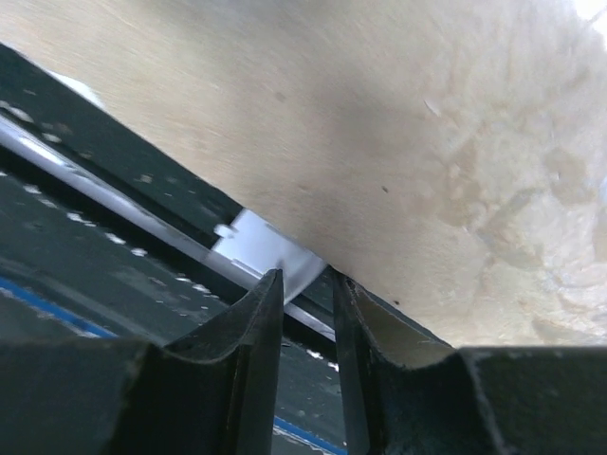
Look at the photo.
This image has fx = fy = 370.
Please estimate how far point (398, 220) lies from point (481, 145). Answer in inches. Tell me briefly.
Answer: About 1.2in, straight-line.
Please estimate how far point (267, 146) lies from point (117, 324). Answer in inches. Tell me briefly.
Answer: About 4.5in, straight-line.
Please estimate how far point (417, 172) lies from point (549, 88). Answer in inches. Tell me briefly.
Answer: About 1.3in, straight-line.
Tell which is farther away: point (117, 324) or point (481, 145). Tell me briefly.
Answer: Point (117, 324), I'd say.
